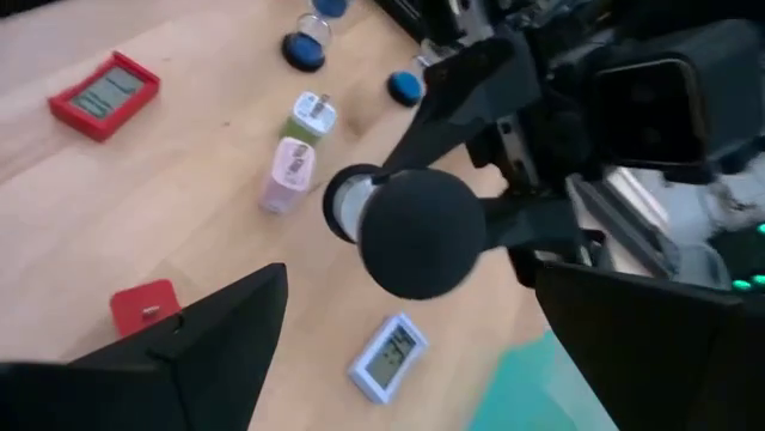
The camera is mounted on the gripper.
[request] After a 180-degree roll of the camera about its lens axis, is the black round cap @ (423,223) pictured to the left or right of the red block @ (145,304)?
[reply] Left.
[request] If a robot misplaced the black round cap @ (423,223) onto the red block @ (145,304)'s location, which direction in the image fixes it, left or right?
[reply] Right.
